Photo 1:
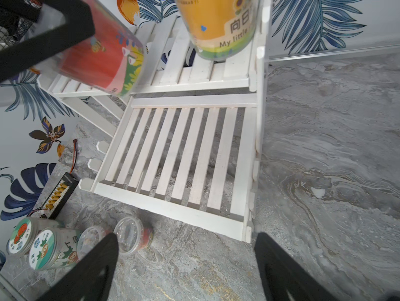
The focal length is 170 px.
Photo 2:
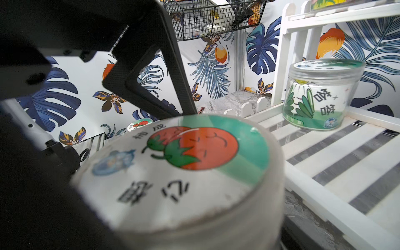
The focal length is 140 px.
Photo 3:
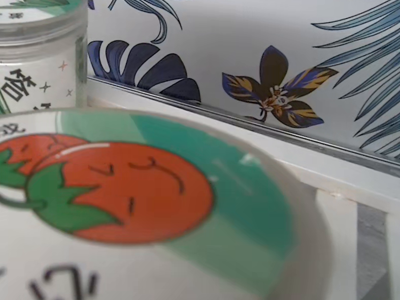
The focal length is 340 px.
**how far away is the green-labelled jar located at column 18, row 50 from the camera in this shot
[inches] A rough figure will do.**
Roughly 6 inches

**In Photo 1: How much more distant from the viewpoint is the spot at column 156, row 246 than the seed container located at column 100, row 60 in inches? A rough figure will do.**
Roughly 10 inches

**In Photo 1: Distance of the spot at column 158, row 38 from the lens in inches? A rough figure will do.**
Roughly 8 inches

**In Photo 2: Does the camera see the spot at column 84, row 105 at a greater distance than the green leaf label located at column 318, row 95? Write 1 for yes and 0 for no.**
1

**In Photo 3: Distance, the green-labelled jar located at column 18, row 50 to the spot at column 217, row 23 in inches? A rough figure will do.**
Roughly 15 inches

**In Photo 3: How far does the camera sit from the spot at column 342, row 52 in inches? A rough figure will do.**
Roughly 19 inches

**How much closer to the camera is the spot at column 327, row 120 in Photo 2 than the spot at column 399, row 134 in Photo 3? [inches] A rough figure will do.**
13 inches

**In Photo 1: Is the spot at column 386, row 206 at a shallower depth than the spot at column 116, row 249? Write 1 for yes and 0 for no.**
0

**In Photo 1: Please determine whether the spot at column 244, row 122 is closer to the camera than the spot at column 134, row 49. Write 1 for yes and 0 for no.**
0

